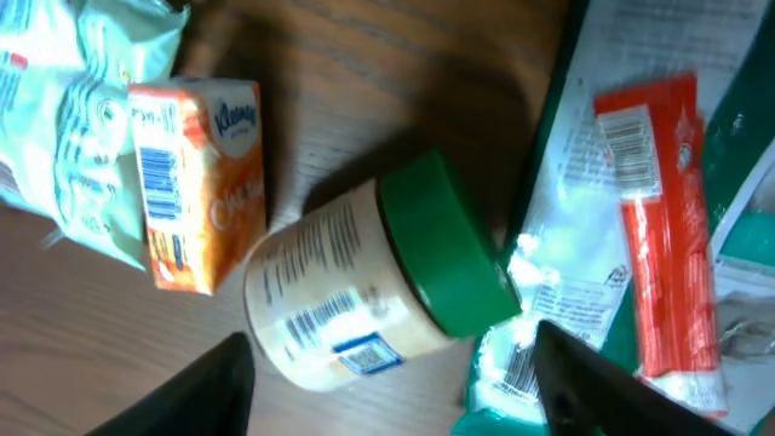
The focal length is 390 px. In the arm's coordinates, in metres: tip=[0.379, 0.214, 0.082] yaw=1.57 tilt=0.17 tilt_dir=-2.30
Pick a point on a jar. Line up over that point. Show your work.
Jar: at (378, 282)
Going straight down, the gripper lands at: (393, 309)
Offset right in the picture ≈ -0.005 m
Offset up in the picture ≈ 0.009 m
Picture right, in the arm's axes = (cos(yaw), sin(yaw)) = (cos(1.57), sin(1.57)) = (0.001, 1.000)
Picture up, in the arm's axes = (-sin(yaw), cos(yaw)) = (-1.000, 0.001)
Move = offset right × picture right + offset up × picture up = -0.005 × (0.001, 1.000) + 0.009 × (-1.000, 0.001) = (-0.009, -0.005) m
New position = tip + move = (0.379, 0.214) + (-0.009, -0.005) = (0.370, 0.209) m
Length of the move = √((-0.009)² + (-0.005)²) = 0.010 m
Lined up before the move (within 0.02 m)? 0.010 < 0.02, so yes
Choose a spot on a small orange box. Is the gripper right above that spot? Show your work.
Small orange box: at (195, 114)
Going straight down, the gripper lands at: (393, 309)
Offset right in the picture ≈ -0.063 m
Offset up in the picture ≈ 0.055 m
Picture right, in the arm's axes = (cos(yaw), sin(yaw)) = (cos(1.57), sin(1.57)) = (0.001, 1.000)
Picture up, in the arm's axes = (-sin(yaw), cos(yaw)) = (-1.000, 0.001)
Move = offset right × picture right + offset up × picture up = -0.063 × (0.001, 1.000) + 0.055 × (-1.000, 0.001) = (-0.055, -0.063) m
New position = tip + move = (0.379, 0.214) + (-0.055, -0.063) = (0.324, 0.151) m
Length of the move = √((-0.055)² + (-0.063)²) = 0.084 m
Lined up (within 0.02 m)? 0.084 ≥ 0.02, so no
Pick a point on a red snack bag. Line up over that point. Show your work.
Red snack bag: at (649, 121)
Going straight down, the gripper lands at: (393, 309)
Offset right in the picture ≈ 0.083 m
Offset up in the picture ≈ 0.053 m
Picture right, in the arm's axes = (cos(yaw), sin(yaw)) = (cos(1.57), sin(1.57)) = (0.001, 1.000)
Picture up, in the arm's axes = (-sin(yaw), cos(yaw)) = (-1.000, 0.001)
Move = offset right × picture right + offset up × picture up = 0.083 × (0.001, 1.000) + 0.053 × (-1.000, 0.001) = (-0.053, 0.083) m
New position = tip + move = (0.379, 0.214) + (-0.053, 0.083) = (0.326, 0.297) m
Length of the move = √((-0.053)² + 0.083²) = 0.098 m
Lined up before the move (within 0.02 m)? 0.098 ≥ 0.02, so no
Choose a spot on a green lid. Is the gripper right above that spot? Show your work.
Green lid: at (445, 246)
Going straight down, the gripper lands at: (393, 309)
Offset right in the picture ≈ 0.014 m
Offset up in the picture ≈ 0.020 m
Picture right, in the arm's axes = (cos(yaw), sin(yaw)) = (cos(1.57), sin(1.57)) = (0.001, 1.000)
Picture up, in the arm's axes = (-sin(yaw), cos(yaw)) = (-1.000, 0.001)
Move = offset right × picture right + offset up × picture up = 0.014 × (0.001, 1.000) + 0.020 × (-1.000, 0.001) = (-0.020, 0.014) m
New position = tip + move = (0.379, 0.214) + (-0.020, 0.014) = (0.359, 0.228) m
Length of the move = √((-0.020)² + 0.014²) = 0.024 m
Lined up (within 0.02 m)? 0.024 ≥ 0.02, so no
